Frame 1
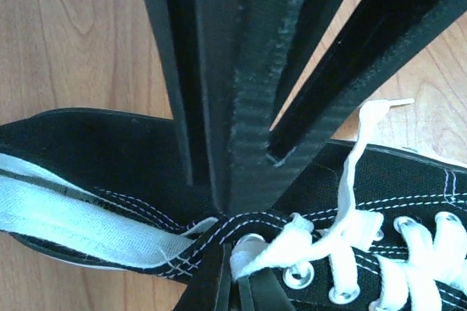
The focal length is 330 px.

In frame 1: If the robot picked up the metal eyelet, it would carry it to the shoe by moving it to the left in the frame.
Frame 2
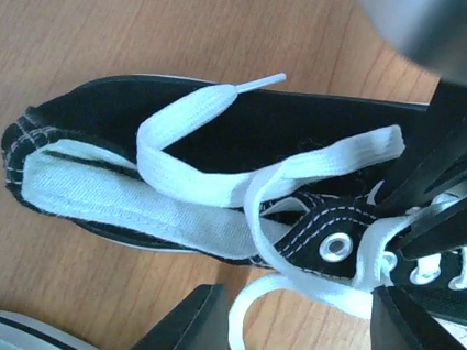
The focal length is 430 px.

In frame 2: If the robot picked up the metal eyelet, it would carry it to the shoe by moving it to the left in the frame.
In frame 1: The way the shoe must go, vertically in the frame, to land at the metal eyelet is down.
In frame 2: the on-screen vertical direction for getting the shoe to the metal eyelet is down
